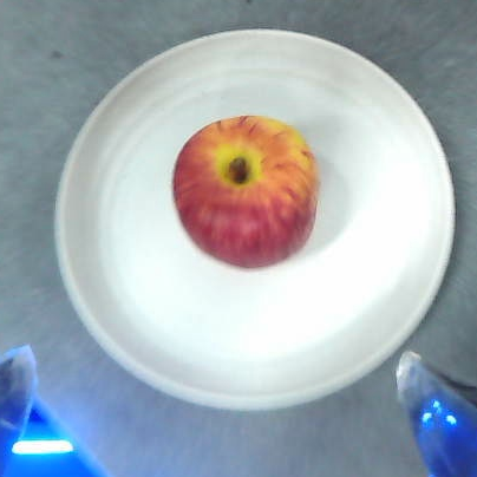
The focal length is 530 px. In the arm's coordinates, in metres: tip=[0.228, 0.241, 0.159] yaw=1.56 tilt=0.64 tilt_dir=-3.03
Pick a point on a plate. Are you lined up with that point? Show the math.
Plate: at (220, 334)
Where the gripper would land if lowered vertically: (243, 390)
Gap right in the picture ≈ -0.012 m
Gap up in the picture ≈ 0.028 m
Picture right, in the arm's axes = (cos(yaw), sin(yaw)) = (cos(1.56), sin(1.56)) = (0.011, 1.000)
Picture up, in the arm's axes = (-sin(yaw), cos(yaw)) = (-1.000, 0.011)
Move = gap right × picture right + gap up × picture up = -0.012 × (0.011, 1.000) + 0.028 × (-1.000, 0.011) = (-0.028, -0.012) m
New position = tip + move = (0.228, 0.241) + (-0.028, -0.012) = (0.200, 0.229) m
Distance to move = √((-0.028)² + (-0.012)²) = 0.030 m
Lined up (within 0.02 m)? 0.030 ≥ 0.02, so no
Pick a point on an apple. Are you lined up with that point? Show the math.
Apple: at (247, 177)
Where the gripper would land if lowered vertically: (243, 390)
Gap right in the picture ≈ 0.004 m
Gap up in the picture ≈ 0.086 m
Picture right, in the arm's axes = (cos(yaw), sin(yaw)) = (cos(1.56), sin(1.56)) = (0.011, 1.000)
Picture up, in the arm's axes = (-sin(yaw), cos(yaw)) = (-1.000, 0.011)
Move = gap right × picture right + gap up × picture up = 0.004 × (0.011, 1.000) + 0.086 × (-1.000, 0.011) = (-0.086, 0.005) m
New position = tip + move = (0.228, 0.241) + (-0.086, 0.005) = (0.142, 0.246) m
Distance to move = √((-0.086)² + 0.005²) = 0.086 m
Lined up (within 0.02 m)? 0.086 ≥ 0.02, so no
